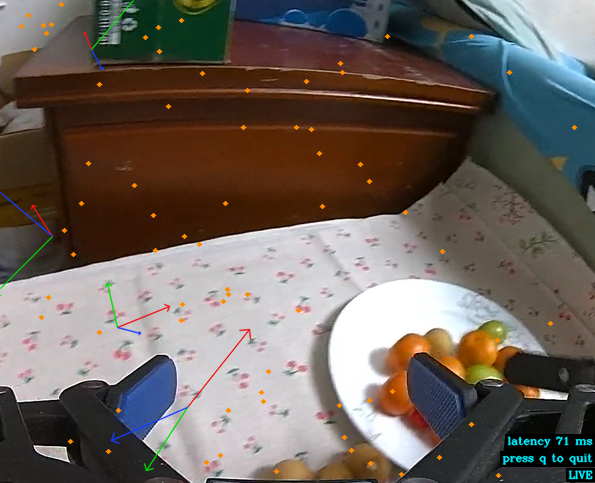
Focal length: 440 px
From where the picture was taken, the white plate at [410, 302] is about 38.2 centimetres away.
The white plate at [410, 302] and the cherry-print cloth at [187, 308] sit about 19.4 centimetres from each other.
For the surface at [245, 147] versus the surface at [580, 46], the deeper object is the surface at [580, 46].
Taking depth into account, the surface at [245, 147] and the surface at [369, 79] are 13.6 centimetres apart.
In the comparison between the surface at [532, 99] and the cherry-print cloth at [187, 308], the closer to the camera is the cherry-print cloth at [187, 308].
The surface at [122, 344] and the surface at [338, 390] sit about 16.3 centimetres from each other.
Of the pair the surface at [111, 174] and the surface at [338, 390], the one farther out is the surface at [111, 174].
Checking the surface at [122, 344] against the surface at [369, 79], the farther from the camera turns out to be the surface at [369, 79].
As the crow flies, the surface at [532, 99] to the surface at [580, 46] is 78.5 centimetres.
